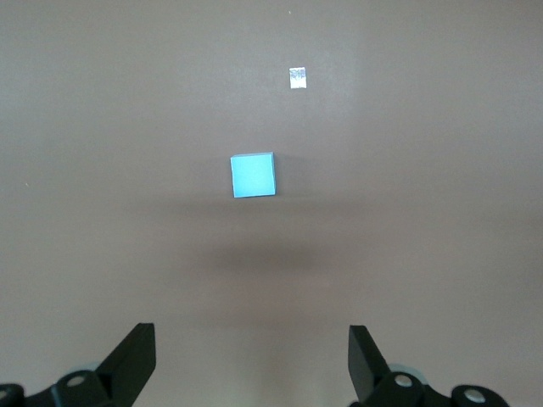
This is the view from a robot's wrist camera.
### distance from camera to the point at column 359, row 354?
0.130 m

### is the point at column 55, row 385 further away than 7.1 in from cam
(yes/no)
No

